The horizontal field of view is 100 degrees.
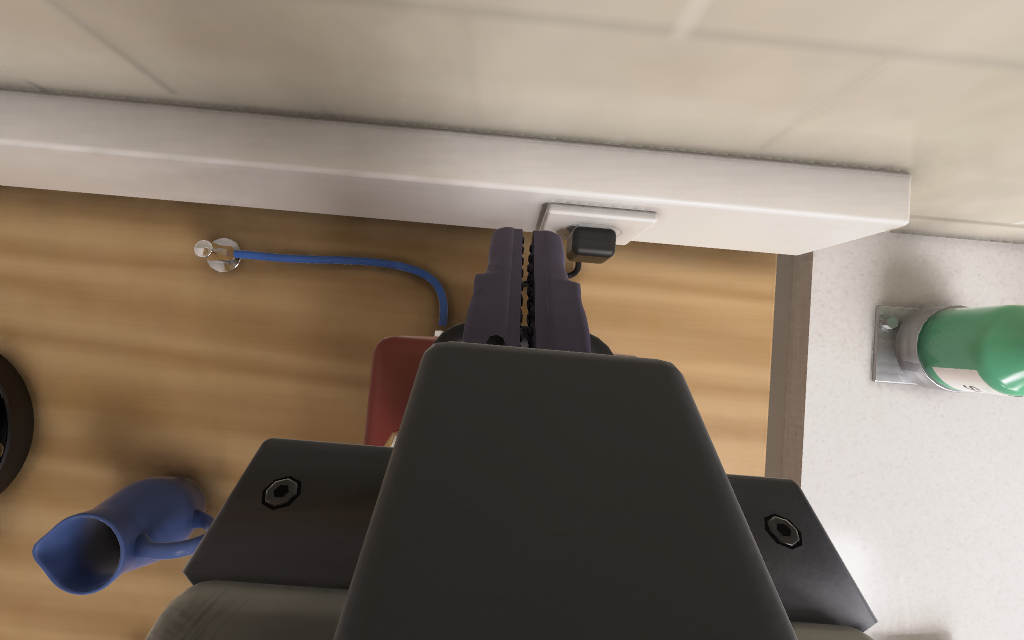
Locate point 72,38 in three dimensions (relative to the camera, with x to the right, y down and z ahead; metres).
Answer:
(-0.243, -0.155, 0.238)

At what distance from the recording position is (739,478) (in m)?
0.065

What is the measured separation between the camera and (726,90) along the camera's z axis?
0.236 meters

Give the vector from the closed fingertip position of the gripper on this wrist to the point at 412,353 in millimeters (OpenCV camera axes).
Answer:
(-63, 47, 83)

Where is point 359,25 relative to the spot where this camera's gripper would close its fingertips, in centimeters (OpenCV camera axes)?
(-7.9, -11.5, 4.3)

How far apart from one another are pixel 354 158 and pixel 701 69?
0.223 meters

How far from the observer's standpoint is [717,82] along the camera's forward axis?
0.755 ft

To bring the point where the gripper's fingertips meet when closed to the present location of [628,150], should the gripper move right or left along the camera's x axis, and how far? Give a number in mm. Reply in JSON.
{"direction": "right", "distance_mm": 78}

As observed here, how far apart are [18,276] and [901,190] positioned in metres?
0.797

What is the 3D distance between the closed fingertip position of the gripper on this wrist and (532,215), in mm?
208

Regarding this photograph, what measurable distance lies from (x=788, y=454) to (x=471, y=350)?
0.532 metres

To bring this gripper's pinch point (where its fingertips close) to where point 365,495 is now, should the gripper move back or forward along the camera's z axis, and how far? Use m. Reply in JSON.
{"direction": "back", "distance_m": 0.109}

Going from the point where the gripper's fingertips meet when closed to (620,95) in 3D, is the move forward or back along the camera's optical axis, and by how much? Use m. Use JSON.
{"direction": "forward", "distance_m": 0.083}

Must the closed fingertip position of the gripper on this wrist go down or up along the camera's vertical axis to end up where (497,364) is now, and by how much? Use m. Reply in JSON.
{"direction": "down", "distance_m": 0.032}

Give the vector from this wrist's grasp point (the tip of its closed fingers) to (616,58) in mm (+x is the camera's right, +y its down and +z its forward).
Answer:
(47, -105, 51)

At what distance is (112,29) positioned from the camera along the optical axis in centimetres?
22.7

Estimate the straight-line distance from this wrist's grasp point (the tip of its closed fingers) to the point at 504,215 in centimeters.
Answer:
21.5

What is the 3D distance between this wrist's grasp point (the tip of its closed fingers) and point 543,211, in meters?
0.195

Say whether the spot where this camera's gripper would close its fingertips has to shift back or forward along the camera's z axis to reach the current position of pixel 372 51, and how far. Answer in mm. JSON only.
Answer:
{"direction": "forward", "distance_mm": 62}

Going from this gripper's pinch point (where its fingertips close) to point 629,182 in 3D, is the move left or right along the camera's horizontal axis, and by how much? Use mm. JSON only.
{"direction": "right", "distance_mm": 78}
